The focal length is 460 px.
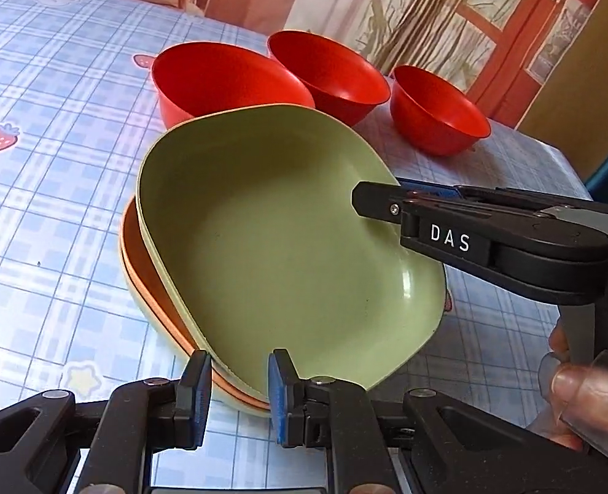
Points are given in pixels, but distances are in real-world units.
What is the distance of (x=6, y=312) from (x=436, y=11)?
0.58 m

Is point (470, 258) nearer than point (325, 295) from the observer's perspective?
Yes

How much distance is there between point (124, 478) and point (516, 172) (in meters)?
0.53

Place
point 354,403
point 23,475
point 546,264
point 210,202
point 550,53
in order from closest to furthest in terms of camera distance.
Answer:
point 23,475, point 354,403, point 546,264, point 210,202, point 550,53

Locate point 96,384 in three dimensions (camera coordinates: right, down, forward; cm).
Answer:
(-9.0, 6.1, 18.2)

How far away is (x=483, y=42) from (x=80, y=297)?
0.58 m

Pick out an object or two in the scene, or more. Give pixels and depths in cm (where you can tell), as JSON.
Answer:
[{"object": "orange plates", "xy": [139, 260]}, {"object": "green plate", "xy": [282, 242], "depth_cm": 21.5}]

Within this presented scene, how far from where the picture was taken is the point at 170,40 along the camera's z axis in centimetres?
38.7

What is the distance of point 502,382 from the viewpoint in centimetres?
28.6

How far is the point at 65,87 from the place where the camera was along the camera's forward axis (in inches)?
11.52

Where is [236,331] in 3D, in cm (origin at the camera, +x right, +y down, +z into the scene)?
(-2.7, 3.5, 18.6)

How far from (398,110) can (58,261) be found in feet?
1.04

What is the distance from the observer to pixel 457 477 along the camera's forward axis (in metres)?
0.06

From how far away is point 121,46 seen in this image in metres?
0.35

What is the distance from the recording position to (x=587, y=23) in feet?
1.65

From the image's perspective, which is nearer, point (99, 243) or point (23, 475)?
point (23, 475)

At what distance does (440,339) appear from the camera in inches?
11.24

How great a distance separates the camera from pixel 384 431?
9.1 centimetres
